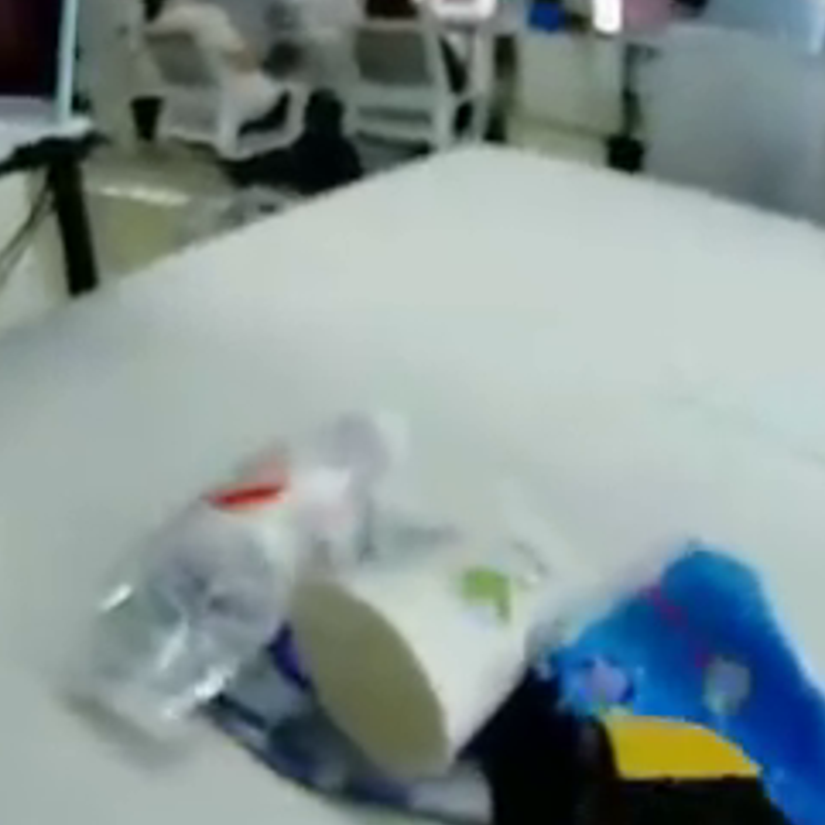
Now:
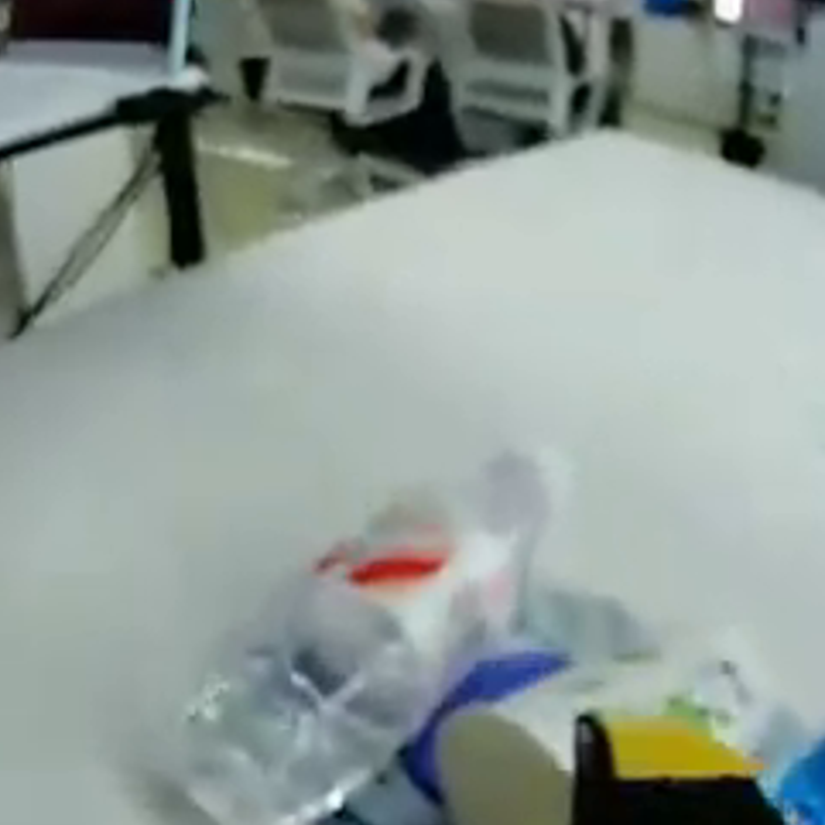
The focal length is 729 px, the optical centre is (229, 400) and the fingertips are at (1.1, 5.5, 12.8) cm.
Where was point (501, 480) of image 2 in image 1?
[345, 434]
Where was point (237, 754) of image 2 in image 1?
[137, 662]
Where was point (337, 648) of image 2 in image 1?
[206, 566]
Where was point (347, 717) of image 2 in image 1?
[218, 619]
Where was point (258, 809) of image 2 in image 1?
[154, 701]
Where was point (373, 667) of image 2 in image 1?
[233, 576]
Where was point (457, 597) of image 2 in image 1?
[302, 518]
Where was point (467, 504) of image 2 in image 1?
[310, 448]
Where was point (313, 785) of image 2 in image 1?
[192, 674]
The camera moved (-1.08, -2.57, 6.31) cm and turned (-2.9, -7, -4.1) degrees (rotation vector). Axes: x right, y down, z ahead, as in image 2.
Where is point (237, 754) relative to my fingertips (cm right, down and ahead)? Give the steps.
Match in image 1: (137, 662)
Lens distortion: too large to triangulate
Depth by eye ≈ 20.1 cm
Right of the camera ≈ 0.3 cm
Down from the camera ≈ 10.7 cm
Offset = (right, down, depth) - fingertips = (0.3, 10.7, 20.1) - (1.1, 5.5, 12.8) = (-0.8, 5.2, 7.3) cm
Between the fingers? no
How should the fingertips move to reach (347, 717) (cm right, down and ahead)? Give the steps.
Match in image 1: (218, 619)
Lens distortion: too large to triangulate
Depth by eye ≈ 19.3 cm
Right of the camera ≈ 3.4 cm
Down from the camera ≈ 9.1 cm
Offset = (right, down, depth) - fingertips = (3.4, 9.1, 19.3) - (1.1, 5.5, 12.8) = (2.3, 3.6, 6.5) cm
Between the fingers? no
